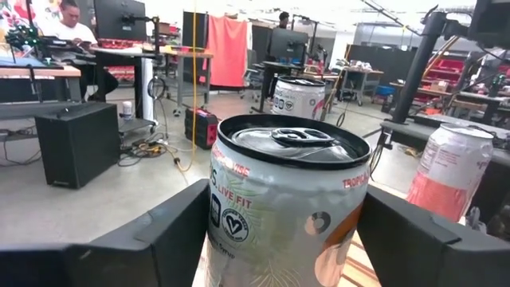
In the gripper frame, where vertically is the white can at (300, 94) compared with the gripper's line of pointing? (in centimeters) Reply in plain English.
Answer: Around 1.3 centimetres up, I think.
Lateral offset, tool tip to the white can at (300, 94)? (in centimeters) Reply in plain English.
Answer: It comes to 3.5 centimetres right.
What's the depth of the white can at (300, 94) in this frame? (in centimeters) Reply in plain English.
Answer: 27.5 centimetres or so.
